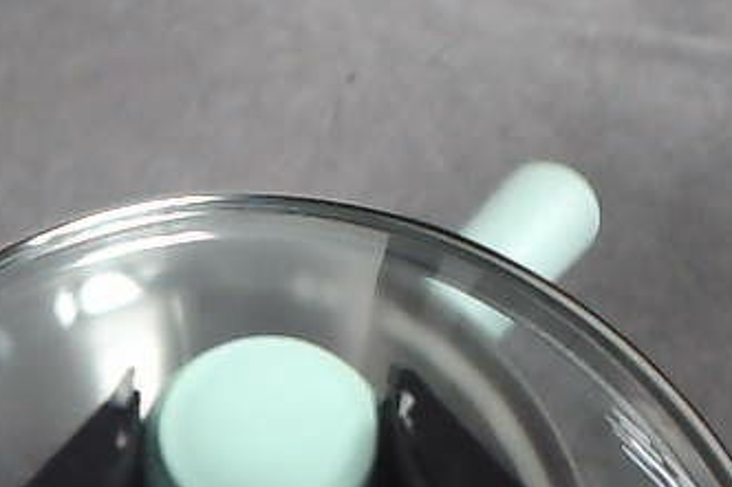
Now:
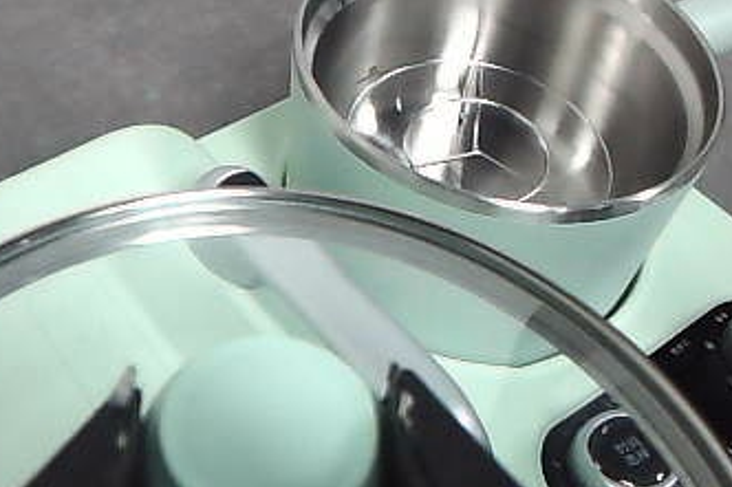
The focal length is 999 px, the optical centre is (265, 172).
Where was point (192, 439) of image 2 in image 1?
moved
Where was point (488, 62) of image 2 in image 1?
hidden
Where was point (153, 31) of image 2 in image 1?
out of view
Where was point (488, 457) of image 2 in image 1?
on the gripper
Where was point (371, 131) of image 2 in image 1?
out of view
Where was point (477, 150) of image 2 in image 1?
out of view
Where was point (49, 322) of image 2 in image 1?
out of view
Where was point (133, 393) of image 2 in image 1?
on the gripper
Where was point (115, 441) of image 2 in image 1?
on the gripper
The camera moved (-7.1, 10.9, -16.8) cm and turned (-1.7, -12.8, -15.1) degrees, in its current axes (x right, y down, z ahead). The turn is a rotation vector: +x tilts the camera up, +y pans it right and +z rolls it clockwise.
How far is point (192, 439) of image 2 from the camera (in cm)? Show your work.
Same point in image 1: it moved, so can't triangulate
Estimated depth: about 11.5 cm
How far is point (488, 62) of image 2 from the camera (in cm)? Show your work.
Same point in image 1: hidden, so can't triangulate
Estimated depth: about 43.5 cm
